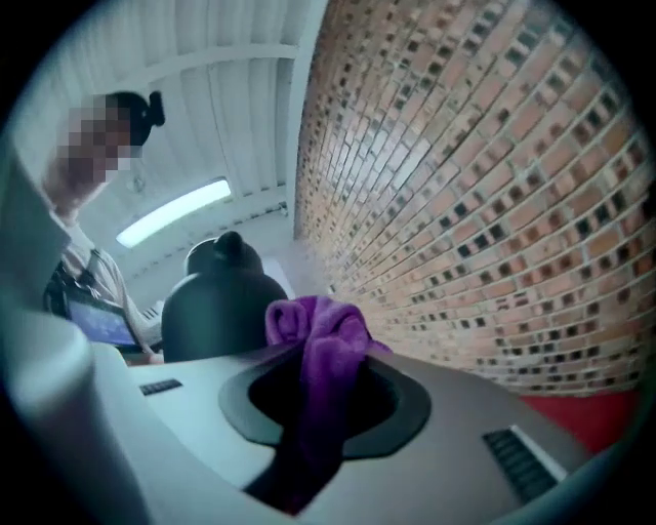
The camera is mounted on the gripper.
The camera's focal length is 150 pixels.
Comparing how far the spot at pixel [387, 305] and the cloth at pixel [320, 380] are from the camera, the farther is the spot at pixel [387, 305].
The estimated distance from the spot at pixel [356, 360] to the cloth at pixel [320, 380] is 2.4 centimetres.
The camera is separated from the spot at pixel [268, 211] by 231.3 centimetres.
The scene depth at the spot at pixel [356, 360] is 8.0 centimetres.
From the lens, the spot at pixel [318, 270] is about 205.8 centimetres away.
